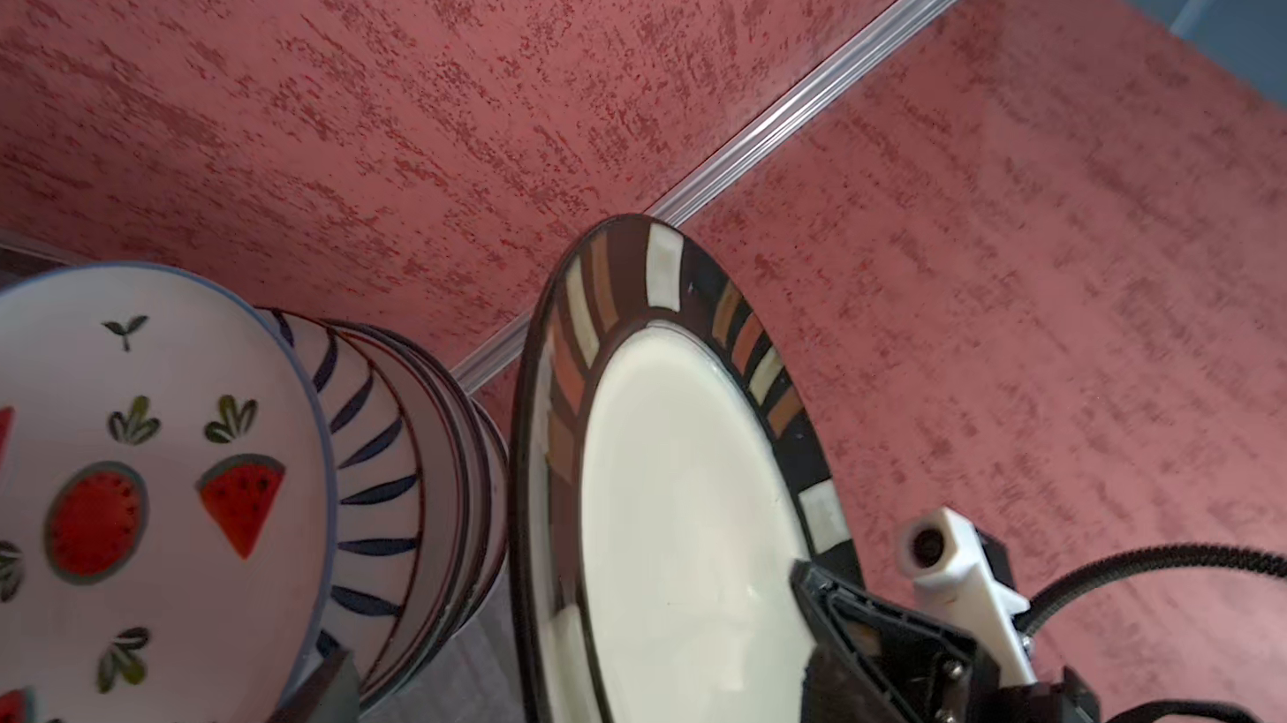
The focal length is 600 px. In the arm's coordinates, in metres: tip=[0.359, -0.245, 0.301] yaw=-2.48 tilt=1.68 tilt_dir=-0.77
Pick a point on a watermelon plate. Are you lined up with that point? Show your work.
Watermelon plate: at (58, 535)
Where the gripper would land if lowered straight down: (539, 712)
Error right in the image: about -0.077 m
Error up in the image: about 0.122 m
Image right, in the arm's axes = (cos(yaw), sin(yaw)) = (cos(-2.48), sin(-2.48)) = (-0.789, -0.614)
Image up, in the arm's axes = (-sin(yaw), cos(yaw)) = (0.614, -0.789)
Move = error right * image right + error up * image up = -0.077 * (-0.789, -0.614) + 0.122 * (0.614, -0.789) = (0.136, -0.049) m
Target = tip + move = (0.359, -0.245) + (0.136, -0.049) = (0.495, -0.294) m
Length of the move = sqrt(0.136^2 + (-0.049)^2) = 0.145 m
Lined up (within 0.02 m)? 0.145 >= 0.02, so no
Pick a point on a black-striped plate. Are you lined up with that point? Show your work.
Black-striped plate: at (382, 478)
Where the gripper would land if lowered straight down: (539, 712)
Error right in the image: about -0.007 m
Error up in the image: about 0.179 m
Image right, in the arm's axes = (cos(yaw), sin(yaw)) = (cos(-2.48), sin(-2.48)) = (-0.789, -0.614)
Image up, in the arm's axes = (-sin(yaw), cos(yaw)) = (0.614, -0.789)
Move = error right * image right + error up * image up = -0.007 * (-0.789, -0.614) + 0.179 * (0.614, -0.789) = (0.115, -0.137) m
Target = tip + move = (0.359, -0.245) + (0.115, -0.137) = (0.474, -0.382) m
Length of the move = sqrt(0.115^2 + (-0.137)^2) = 0.179 m
Lined up (within 0.02 m)? 0.179 >= 0.02, so no
